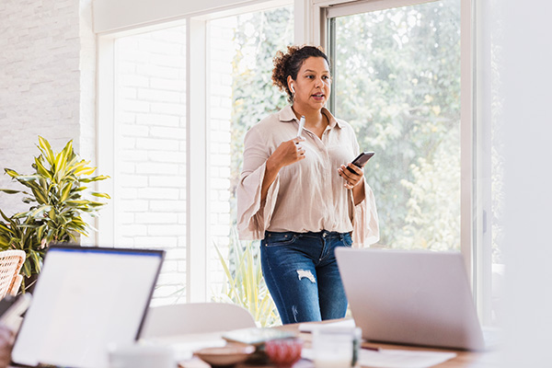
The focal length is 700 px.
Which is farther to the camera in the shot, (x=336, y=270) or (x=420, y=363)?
(x=336, y=270)

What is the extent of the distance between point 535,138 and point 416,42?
112 inches

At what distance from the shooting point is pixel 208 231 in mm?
4492

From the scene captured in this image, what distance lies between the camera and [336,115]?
3.63 meters

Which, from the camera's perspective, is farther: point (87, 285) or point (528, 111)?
point (87, 285)

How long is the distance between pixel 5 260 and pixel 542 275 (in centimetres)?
332

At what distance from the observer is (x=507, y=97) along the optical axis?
58 cm

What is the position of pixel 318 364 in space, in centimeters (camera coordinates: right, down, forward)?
(7, 29, 112)

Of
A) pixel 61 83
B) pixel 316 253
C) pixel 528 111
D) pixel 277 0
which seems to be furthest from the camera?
pixel 61 83

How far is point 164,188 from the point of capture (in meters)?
4.86

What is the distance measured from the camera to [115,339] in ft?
3.52

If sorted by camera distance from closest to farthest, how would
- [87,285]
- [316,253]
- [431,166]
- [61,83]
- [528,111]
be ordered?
1. [528,111]
2. [87,285]
3. [316,253]
4. [431,166]
5. [61,83]

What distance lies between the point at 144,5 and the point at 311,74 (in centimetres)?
229

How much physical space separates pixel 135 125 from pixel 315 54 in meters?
2.53

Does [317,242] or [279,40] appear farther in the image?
[279,40]

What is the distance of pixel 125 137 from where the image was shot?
5031mm

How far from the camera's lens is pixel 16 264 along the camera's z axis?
11.7 feet

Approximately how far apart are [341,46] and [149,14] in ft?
5.13

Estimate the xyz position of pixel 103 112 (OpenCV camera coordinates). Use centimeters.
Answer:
(-122, -51, 498)

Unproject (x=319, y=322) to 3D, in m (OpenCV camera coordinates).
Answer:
(0.11, 0.36, 1.80)

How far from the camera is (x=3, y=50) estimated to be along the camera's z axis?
5516 millimetres

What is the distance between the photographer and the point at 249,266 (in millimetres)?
4242

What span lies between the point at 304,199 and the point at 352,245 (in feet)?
0.92
